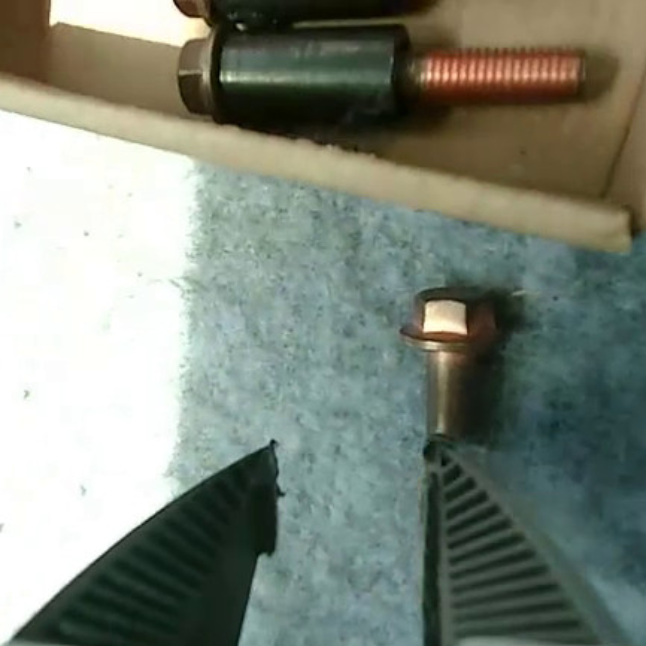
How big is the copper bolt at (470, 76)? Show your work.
Real size ≈ 3.0 cm
Endpoints: (403, 79), (583, 72)
Size in the image = sqrt((583 - 403)^2 + (79 - 72)^2) = 180 px
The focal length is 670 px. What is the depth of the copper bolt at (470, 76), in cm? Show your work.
Distance = focal length * real size / size in the image = 670 * 3.0 / 180 = 11.2 cm
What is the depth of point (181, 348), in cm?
16.4
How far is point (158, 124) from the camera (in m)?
0.099
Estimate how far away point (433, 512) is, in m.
0.105
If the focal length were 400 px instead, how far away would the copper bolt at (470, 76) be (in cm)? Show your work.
Distance = focal length * real size / size in the image = 400 * 3.0 / 180 = 6.7 cm
